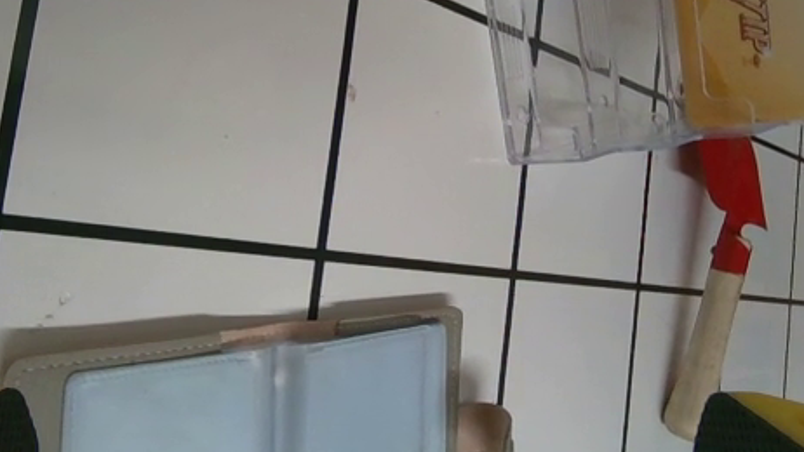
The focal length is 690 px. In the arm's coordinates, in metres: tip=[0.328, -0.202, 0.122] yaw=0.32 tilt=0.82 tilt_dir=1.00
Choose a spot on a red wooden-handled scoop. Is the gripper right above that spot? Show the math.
Red wooden-handled scoop: pixel (731, 172)
Going straight down, the gripper lands at: (87, 309)
Error right in the image ≈ 0.315 m
Error up in the image ≈ 0.039 m
Image right, in the arm's axes = (cos(yaw), sin(yaw)) = (cos(0.32), sin(0.32)) = (0.949, 0.315)
Image up, in the arm's axes = (-sin(yaw), cos(yaw)) = (-0.315, 0.949)
Move = error right × image right + error up × image up = 0.315 × (0.949, 0.315) + 0.039 × (-0.315, 0.949) = (0.287, 0.136) m
Target = tip + move = (0.328, -0.202) + (0.287, 0.136) = (0.615, -0.066) m
Distance to move = √(0.287² + 0.136²) = 0.318 m
Lined up (within 0.02 m)? 0.318 ≥ 0.02, so no
